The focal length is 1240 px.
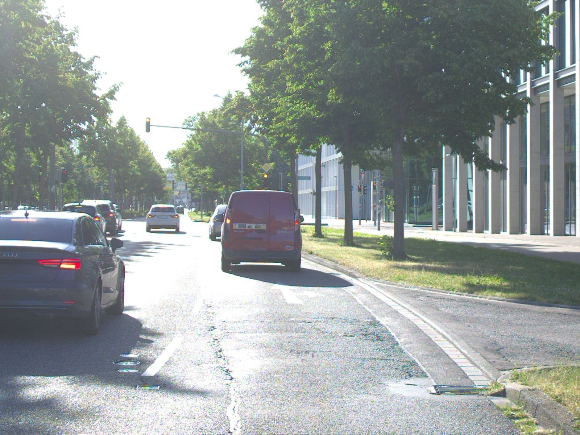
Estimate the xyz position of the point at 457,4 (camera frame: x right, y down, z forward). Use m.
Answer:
(3.81, -4.81, 28.21)

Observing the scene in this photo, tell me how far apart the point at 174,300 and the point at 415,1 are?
12775mm

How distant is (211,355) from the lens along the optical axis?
498 inches

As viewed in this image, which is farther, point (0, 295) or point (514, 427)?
point (0, 295)

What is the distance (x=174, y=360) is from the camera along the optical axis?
1233 centimetres

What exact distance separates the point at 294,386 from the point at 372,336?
4203 millimetres

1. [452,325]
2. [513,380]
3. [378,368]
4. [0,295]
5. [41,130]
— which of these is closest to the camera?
[513,380]

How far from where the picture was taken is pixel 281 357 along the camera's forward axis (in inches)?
495

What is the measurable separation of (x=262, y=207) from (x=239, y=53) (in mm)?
16907

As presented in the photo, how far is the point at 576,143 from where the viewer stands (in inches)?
2156

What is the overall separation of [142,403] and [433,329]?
6506 mm

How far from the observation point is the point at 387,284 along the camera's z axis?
22914mm

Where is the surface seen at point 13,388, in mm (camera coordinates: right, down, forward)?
(-2270, 1393, 10243)

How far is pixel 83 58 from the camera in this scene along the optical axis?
166 feet

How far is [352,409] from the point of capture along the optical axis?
9333 millimetres

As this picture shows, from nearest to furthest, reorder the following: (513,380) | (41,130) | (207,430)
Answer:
(207,430) → (513,380) → (41,130)

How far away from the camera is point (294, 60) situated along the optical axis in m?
33.5

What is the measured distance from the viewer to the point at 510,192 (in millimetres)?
65969

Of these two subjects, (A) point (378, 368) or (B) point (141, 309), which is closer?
(A) point (378, 368)

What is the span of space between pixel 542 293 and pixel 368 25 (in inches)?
467

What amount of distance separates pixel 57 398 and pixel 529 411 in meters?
3.66

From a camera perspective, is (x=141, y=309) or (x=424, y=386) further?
(x=141, y=309)

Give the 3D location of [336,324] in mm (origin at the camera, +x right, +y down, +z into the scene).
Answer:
(593, 1352, 15726)
